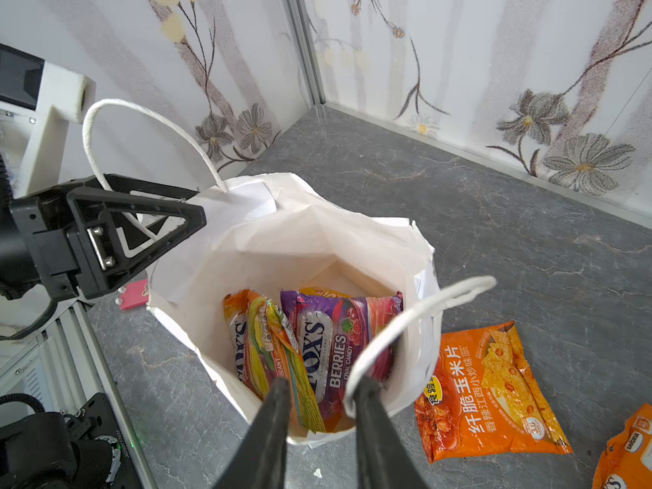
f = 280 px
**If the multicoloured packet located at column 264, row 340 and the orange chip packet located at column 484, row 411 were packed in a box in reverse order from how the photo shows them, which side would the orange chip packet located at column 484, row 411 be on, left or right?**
Left.

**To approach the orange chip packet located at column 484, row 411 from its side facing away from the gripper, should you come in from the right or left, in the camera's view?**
Right.

